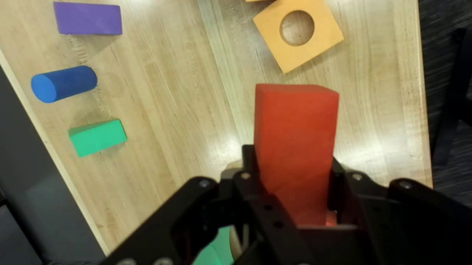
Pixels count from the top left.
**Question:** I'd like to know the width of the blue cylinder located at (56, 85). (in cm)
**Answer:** 3.9 centimetres.

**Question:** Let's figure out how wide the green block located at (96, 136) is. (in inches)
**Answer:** 1.6 inches.

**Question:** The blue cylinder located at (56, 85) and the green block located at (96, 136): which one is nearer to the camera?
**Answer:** The blue cylinder.

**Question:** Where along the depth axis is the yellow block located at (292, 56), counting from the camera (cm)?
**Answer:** 31.3 centimetres.

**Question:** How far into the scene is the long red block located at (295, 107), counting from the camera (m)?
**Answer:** 0.127 metres.

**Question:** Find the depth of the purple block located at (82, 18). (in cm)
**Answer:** 34.3 centimetres.

